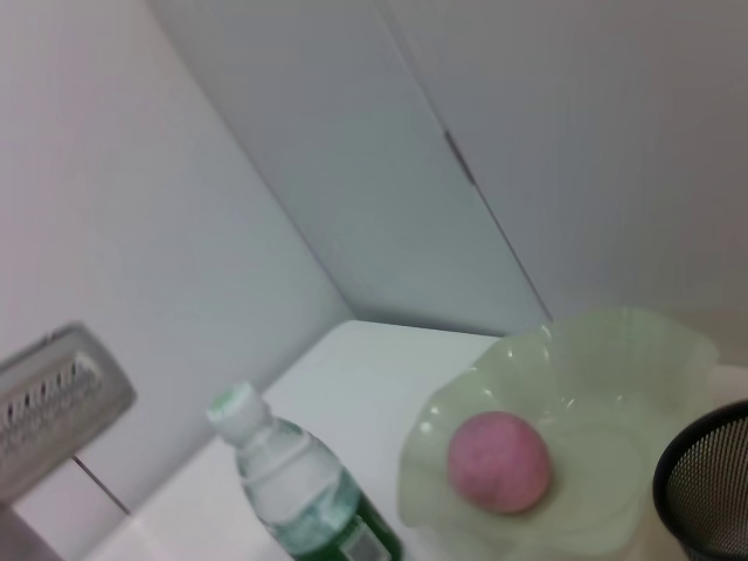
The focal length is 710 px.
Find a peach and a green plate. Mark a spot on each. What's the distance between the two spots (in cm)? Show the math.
Peach: at (501, 462), depth ≈ 44.3 cm
Green plate: at (655, 364), depth ≈ 46.5 cm
Difference in the image plane ≈ 11.9 cm
Depth difference = 46.5 - 44.3 = 2.2 cm
Distance = √(difference in the image plane² + depth difference²) = √(11.9² + 2.2²) = 12.1 cm
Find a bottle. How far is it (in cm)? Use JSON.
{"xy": [293, 492], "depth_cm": 41.4}
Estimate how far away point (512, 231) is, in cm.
55.5
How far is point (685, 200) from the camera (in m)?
0.409
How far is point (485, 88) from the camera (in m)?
0.472
